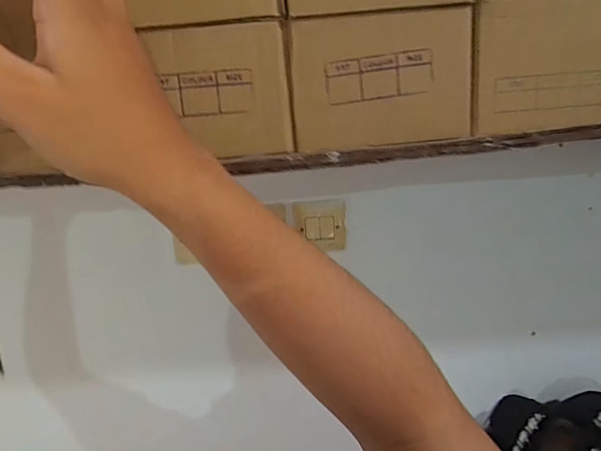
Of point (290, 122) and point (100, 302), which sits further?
point (100, 302)

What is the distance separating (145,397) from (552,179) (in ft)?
2.433

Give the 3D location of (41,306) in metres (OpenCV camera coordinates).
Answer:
(-0.403, 0.125, 0.634)

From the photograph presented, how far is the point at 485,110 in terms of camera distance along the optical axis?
333 millimetres

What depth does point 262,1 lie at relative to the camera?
0.303 m

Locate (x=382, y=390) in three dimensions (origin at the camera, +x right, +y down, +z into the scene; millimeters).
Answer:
(44, 91, 233)

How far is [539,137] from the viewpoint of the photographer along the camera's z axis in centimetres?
28.2

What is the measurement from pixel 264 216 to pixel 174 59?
0.551 ft

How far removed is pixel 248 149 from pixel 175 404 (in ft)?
1.850

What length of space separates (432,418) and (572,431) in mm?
515

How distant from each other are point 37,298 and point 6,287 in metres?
0.047

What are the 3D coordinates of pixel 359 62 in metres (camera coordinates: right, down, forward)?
(0.043, -0.121, 0.318)

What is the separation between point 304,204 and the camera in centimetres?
61.4

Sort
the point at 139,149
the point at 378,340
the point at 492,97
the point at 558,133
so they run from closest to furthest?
the point at 139,149
the point at 378,340
the point at 558,133
the point at 492,97

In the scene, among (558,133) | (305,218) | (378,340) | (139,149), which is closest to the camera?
(139,149)

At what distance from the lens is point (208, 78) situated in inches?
12.35

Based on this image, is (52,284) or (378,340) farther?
(52,284)

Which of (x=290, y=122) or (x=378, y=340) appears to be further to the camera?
(x=290, y=122)

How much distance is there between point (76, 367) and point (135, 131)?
0.629 m

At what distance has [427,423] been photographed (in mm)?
237

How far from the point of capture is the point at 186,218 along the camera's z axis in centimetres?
19.1

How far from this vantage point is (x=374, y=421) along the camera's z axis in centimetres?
24.3

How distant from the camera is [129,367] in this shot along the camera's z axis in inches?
26.95
